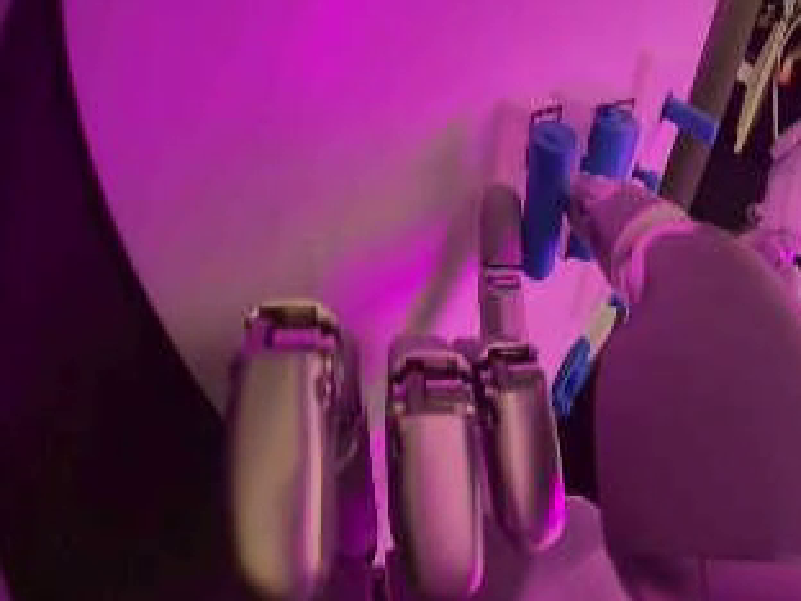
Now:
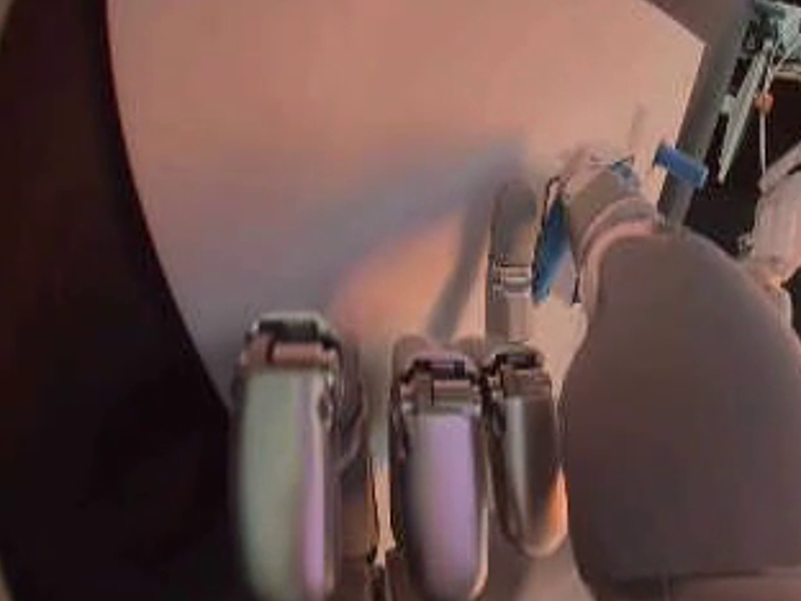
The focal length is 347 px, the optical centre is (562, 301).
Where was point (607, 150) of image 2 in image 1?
[609, 93]
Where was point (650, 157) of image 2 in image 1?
[658, 108]
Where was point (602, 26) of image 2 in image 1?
out of view
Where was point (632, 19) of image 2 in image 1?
out of view
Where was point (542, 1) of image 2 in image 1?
out of view
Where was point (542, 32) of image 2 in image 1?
out of view
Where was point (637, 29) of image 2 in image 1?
out of view
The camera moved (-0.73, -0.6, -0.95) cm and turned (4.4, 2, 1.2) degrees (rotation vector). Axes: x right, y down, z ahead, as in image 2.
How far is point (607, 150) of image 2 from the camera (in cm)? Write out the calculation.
Same point in image 1: (609, 93)
Lens distortion: too large to triangulate
Depth by eye ≈ 19.4 cm
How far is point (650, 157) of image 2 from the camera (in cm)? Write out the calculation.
Same point in image 1: (658, 108)
Lens distortion: too large to triangulate
Depth by eye ≈ 27.7 cm
